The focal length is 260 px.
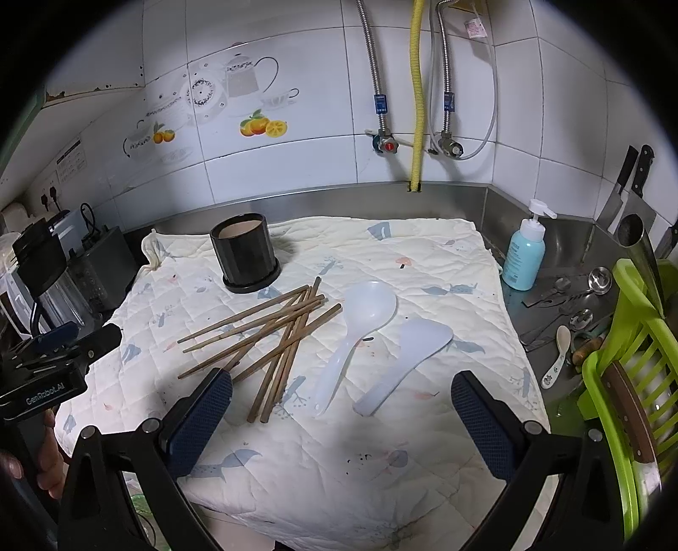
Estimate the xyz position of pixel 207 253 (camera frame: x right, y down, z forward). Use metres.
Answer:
(-0.312, -0.078, 0.550)

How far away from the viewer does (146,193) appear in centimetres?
48.5

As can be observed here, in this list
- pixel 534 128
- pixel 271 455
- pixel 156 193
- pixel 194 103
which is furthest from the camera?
pixel 156 193

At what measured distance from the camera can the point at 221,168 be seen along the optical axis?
1.574 feet

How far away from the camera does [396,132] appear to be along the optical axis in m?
0.448

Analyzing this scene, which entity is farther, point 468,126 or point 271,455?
point 468,126

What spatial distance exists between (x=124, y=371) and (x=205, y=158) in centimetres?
45.6

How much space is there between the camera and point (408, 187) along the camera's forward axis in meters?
0.504

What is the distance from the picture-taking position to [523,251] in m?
0.335

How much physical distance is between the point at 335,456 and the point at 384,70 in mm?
615

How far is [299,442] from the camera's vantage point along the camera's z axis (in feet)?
0.703

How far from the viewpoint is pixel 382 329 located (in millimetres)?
327

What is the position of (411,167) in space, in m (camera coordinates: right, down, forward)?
(0.153, -0.255, 0.499)

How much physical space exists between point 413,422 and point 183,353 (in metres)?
0.331

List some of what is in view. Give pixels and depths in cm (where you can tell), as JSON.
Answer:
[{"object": "white ladle-shaped spoon", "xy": [360, 326], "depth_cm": 33.0}, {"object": "quilted cloth", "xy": [424, 263], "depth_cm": 45.2}, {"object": "green dish rack", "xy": [631, 370]}, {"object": "white rice paddle", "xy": [407, 360], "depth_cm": 28.4}, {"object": "blue soap bottle", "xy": [526, 254], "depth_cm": 33.4}, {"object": "black cylindrical holder", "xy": [246, 254], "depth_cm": 38.7}]

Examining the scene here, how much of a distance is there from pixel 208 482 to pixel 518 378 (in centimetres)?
35.8

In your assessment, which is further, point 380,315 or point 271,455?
point 380,315

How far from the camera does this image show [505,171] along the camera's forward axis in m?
0.439
